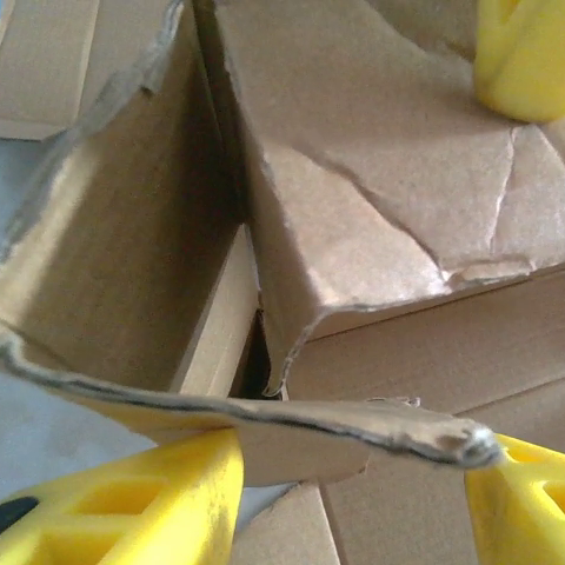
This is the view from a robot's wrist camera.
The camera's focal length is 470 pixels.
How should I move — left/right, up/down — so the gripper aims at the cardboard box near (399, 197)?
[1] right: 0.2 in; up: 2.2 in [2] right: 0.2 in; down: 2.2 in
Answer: 1
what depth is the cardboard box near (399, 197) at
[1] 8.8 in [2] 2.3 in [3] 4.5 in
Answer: 2
